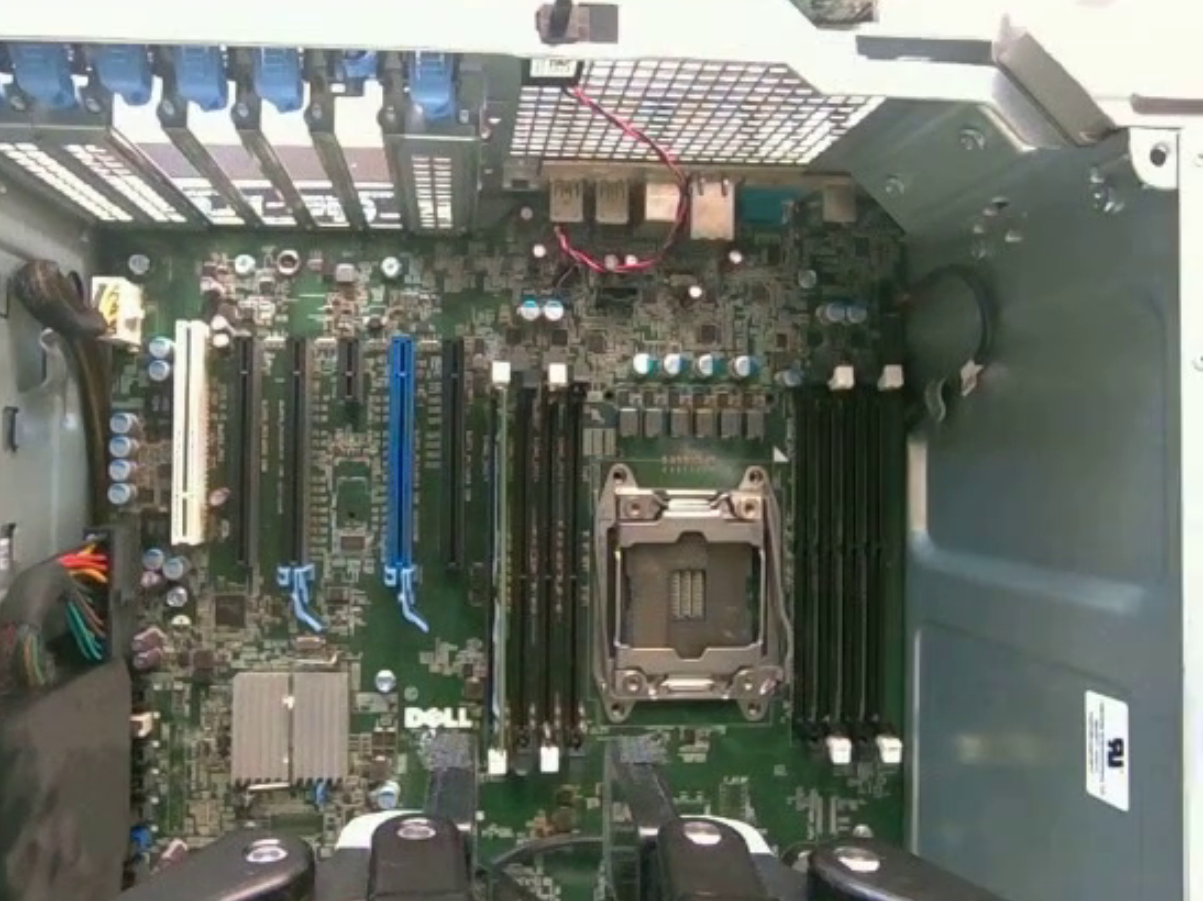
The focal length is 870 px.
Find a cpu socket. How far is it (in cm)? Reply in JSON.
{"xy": [687, 629], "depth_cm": 35.4}
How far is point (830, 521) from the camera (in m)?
0.36
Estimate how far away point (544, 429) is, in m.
0.35
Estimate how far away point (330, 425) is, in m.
0.35
